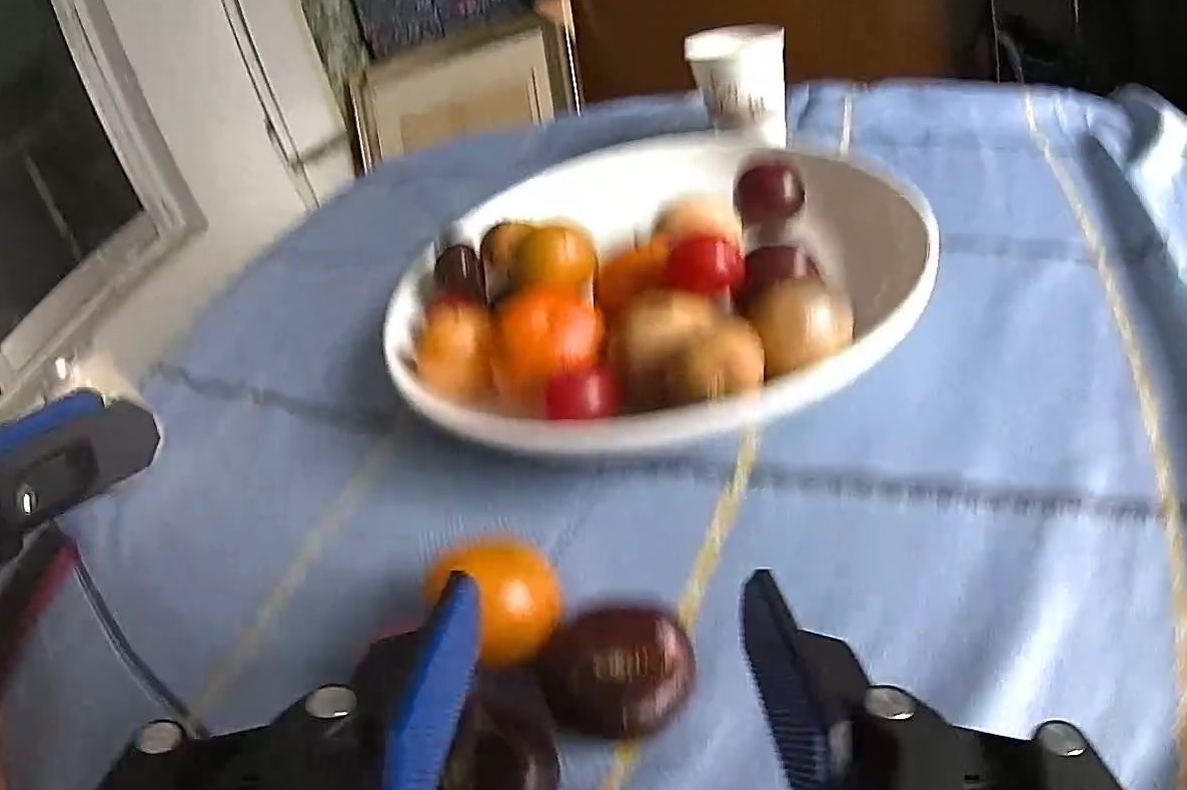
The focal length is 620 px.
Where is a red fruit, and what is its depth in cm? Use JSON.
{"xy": [707, 263], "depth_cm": 21.1}
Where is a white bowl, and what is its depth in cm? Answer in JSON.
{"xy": [868, 227], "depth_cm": 27.1}
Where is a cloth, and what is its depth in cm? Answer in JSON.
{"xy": [1112, 498], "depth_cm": 15.6}
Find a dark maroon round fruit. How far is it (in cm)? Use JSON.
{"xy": [618, 670], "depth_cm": 15.0}
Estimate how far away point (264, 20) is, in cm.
111.8
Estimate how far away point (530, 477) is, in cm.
23.6
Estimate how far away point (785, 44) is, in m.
1.018
